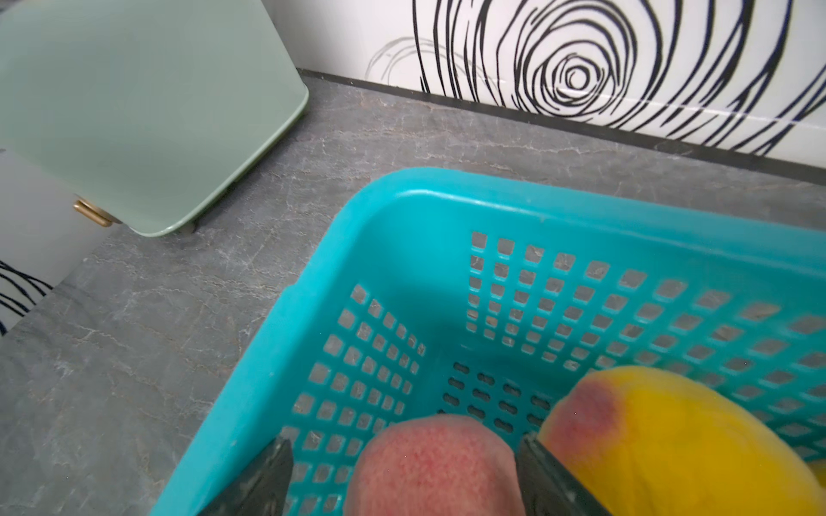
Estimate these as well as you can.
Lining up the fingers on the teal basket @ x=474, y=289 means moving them 3 centimetres right and 1 centimetre up.
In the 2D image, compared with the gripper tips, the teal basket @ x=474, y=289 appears higher.
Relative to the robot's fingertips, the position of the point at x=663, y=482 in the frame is lower.
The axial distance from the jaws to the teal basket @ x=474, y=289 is 6 centimetres.
